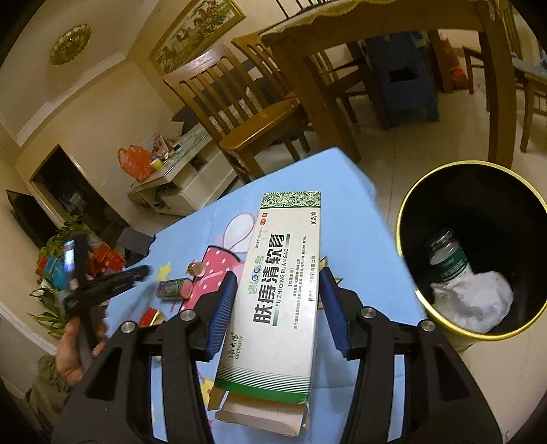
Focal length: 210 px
proximity winner point [255, 211] vs point [227, 283]: point [227, 283]
point [201, 217] range from camera (cm): 40
distant one of point [135, 81], point [434, 151]: point [135, 81]
point [164, 63] camera range (cm): 226
depth at point [281, 265] (cm): 12
